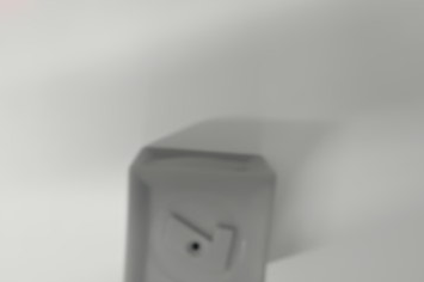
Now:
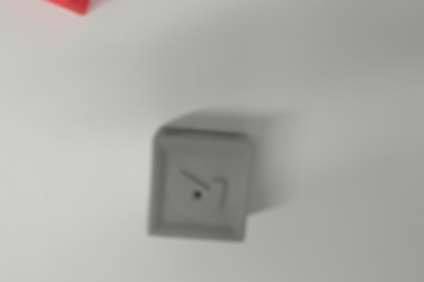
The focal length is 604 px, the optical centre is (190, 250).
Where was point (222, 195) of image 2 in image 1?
[231, 247]
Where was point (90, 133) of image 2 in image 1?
[48, 156]
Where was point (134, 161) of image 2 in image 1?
[109, 194]
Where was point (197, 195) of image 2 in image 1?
[195, 247]
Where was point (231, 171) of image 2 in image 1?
[243, 213]
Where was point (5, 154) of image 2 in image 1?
out of view
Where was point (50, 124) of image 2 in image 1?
out of view
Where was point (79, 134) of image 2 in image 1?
[34, 157]
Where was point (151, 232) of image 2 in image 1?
out of view
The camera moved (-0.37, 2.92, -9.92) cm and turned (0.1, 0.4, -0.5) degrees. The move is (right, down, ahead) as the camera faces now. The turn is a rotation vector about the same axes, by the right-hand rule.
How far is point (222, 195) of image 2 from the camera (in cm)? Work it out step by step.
In image 1: (231, 247)
Lens distortion: small
With the camera's turn undone = (231, 247) rotated by (-0.1, -0.4, 0.5) degrees = (227, 248)
Disparity in y = 248 - 195 = 53 px
Pixels from centre = 248 - 250 = -2 px
Depth = (focal length × move down - pixels from centre × move ahead) / disparity = (604 × 2.92 - (-2) × (-9.92)) / 53 = (1763.68 - 19.84) / 53 = 1743.84 / 53 = 32.9 cm
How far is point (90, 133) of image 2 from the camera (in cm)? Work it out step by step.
In image 1: (48, 156)
Lens distortion: small
With the camera's turn undone = (48, 156) rotated by (-0.1, -0.4, 0.5) degrees = (44, 156)
Disparity in x = 44 - 90 = -46 px
Pixels from centre = 44 - 190 = -146 px
Depth = (focal length × move right - pixels from centre × move ahead) / disparity = (604 × (-0.37) - (-146) × (-9.92)) / (-46) = (-223.48 - 1448.32) / (-46) = -1671.8 / (-46) = 36.3 cm
